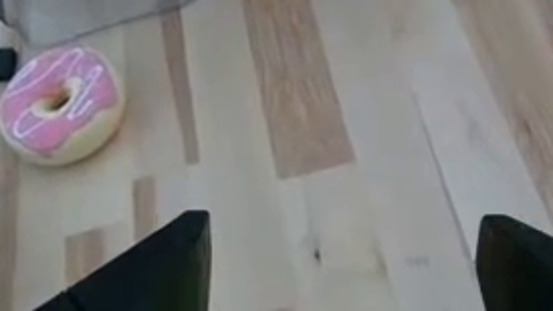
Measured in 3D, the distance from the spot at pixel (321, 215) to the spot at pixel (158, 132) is five inches.
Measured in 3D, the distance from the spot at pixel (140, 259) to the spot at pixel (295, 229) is eleven inches.
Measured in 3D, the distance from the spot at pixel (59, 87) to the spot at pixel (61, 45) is three inches.
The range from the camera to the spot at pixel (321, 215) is fourteen inches.
